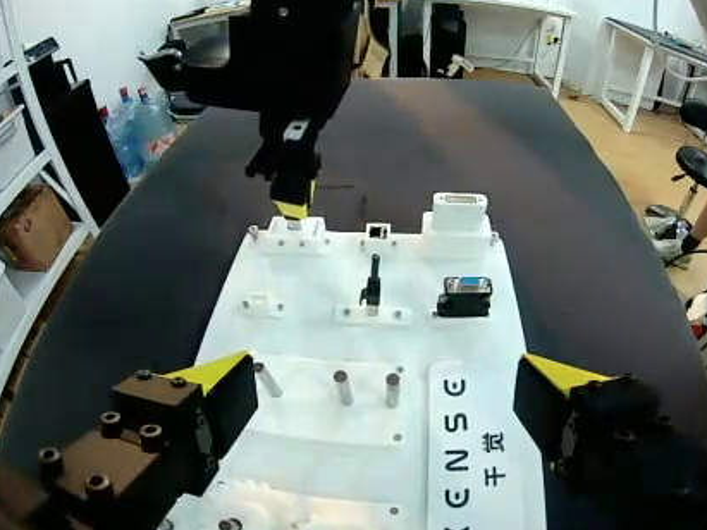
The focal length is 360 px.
From the viewpoint of this photo, point (575, 78) is 233.7 centimetres away.
From the viewpoint of this photo, point (401, 505) is 18.9 centimetres away.
From the viewpoint of this photo, point (341, 460) is 21.3 centimetres away.
From the viewpoint of this photo, point (585, 38) is 205.6 centimetres away.
